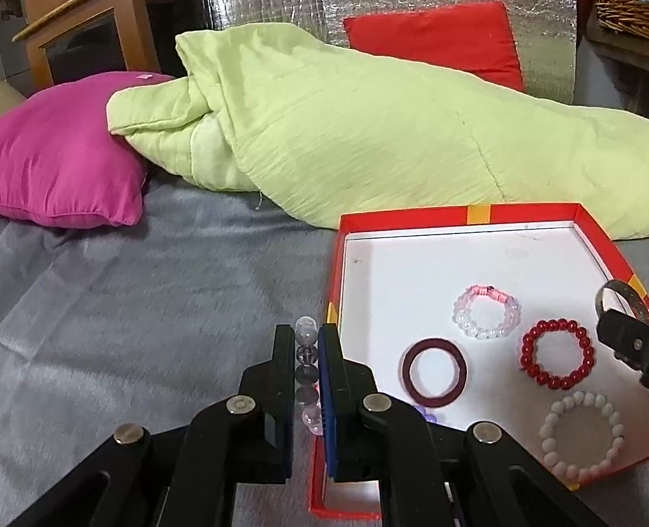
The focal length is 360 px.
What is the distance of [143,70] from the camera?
64.9cm

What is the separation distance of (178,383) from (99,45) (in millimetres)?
844

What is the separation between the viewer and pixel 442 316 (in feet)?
0.88

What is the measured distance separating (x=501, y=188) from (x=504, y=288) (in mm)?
113

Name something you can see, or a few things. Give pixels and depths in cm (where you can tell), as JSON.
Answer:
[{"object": "red box", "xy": [459, 213], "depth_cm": 33.1}, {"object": "grey blanket", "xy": [67, 338], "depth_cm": 29.0}, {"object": "magenta pillow", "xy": [50, 163], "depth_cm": 36.0}, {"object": "maroon ring", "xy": [409, 370]}, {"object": "red cushion", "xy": [429, 38], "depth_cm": 67.5}, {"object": "clear-and-pink bead bracelet", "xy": [305, 367]}]

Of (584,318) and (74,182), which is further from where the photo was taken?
(74,182)

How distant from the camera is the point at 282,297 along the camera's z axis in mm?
314

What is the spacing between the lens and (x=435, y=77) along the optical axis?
1.101 ft

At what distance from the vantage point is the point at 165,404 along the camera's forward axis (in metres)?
0.23

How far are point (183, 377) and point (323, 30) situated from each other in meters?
0.84

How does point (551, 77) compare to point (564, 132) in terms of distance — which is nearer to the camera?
point (564, 132)

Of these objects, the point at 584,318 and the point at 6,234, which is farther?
the point at 6,234

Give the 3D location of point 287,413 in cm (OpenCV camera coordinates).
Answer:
(-0.8, 3.4, 7.6)

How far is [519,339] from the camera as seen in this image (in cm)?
23.6

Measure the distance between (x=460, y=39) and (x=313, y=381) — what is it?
830mm

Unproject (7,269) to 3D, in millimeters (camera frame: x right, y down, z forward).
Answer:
(-436, 16, 352)

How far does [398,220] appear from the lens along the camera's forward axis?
1.124 feet

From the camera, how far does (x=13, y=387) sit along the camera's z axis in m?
0.24
